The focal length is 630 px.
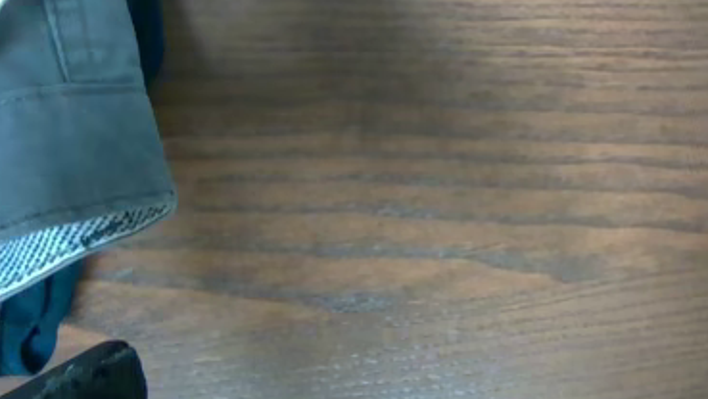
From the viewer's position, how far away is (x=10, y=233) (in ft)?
0.491

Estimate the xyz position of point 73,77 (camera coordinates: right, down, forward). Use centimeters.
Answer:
(-7.1, -3.2, 16.9)

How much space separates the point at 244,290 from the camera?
0.235 meters

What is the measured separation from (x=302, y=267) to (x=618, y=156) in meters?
0.136

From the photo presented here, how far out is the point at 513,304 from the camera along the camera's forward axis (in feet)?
0.776

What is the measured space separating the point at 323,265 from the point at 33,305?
91 millimetres

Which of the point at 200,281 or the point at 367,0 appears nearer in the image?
the point at 200,281

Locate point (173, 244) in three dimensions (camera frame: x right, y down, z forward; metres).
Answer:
(-0.063, 0.016, 0.236)

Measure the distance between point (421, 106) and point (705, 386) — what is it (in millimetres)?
158

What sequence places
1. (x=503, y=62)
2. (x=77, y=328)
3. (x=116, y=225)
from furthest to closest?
(x=503, y=62)
(x=77, y=328)
(x=116, y=225)

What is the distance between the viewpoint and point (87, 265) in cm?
23.4

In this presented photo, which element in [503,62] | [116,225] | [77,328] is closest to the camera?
[116,225]

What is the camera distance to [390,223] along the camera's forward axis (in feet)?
0.789

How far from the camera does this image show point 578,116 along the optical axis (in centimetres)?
25.1

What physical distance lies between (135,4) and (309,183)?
90 millimetres

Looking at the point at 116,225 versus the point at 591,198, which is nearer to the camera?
the point at 116,225

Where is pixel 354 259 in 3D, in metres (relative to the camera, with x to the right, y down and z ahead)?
(0.001, 0.022, 0.238)

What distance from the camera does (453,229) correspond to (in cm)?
24.1

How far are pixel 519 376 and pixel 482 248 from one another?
0.050 metres

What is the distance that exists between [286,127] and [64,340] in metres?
0.105

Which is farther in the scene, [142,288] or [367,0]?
[367,0]

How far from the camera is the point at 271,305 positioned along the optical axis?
0.768 ft

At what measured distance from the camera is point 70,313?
23.1 cm
